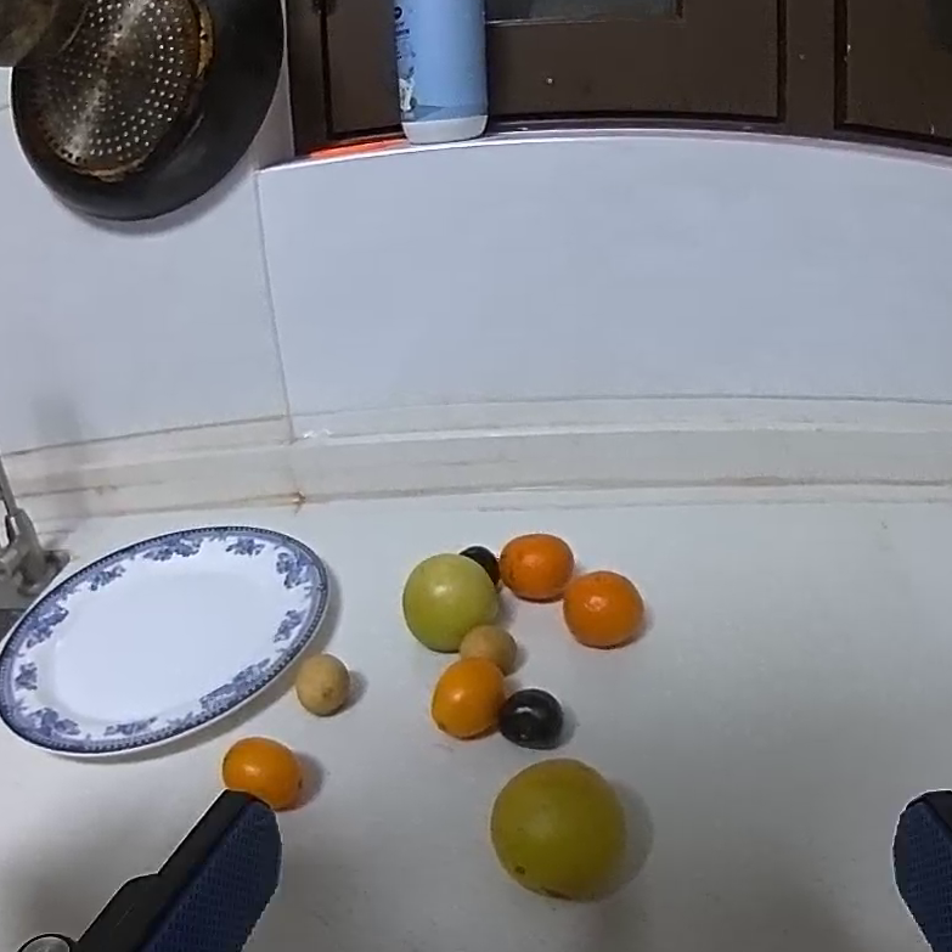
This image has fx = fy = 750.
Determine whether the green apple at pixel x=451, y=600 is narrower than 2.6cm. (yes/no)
no
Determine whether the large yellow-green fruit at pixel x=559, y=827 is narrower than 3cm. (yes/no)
no
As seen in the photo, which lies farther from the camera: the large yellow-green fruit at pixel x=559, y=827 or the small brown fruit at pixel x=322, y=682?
small brown fruit
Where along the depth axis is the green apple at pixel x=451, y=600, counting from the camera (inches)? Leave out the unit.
14.5
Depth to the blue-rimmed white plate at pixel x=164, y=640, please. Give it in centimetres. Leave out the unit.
38.9
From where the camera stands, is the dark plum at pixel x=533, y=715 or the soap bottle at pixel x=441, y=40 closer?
dark plum
